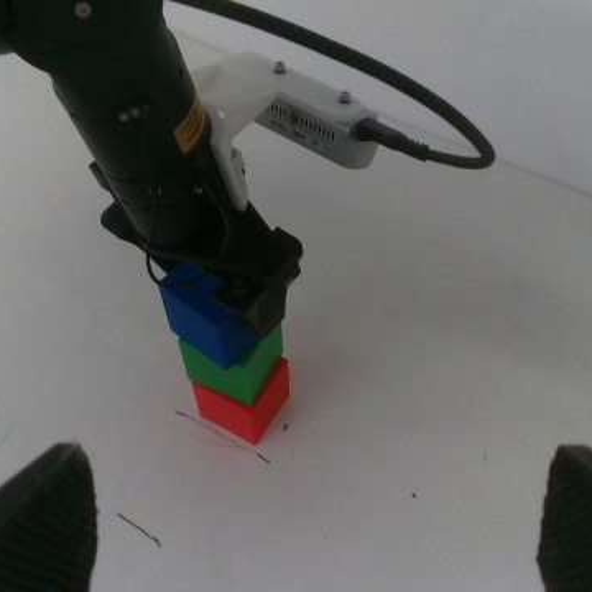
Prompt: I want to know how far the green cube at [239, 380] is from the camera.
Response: The camera is 47.8 cm from the green cube at [239, 380].

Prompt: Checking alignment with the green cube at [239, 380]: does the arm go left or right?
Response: The answer is left.

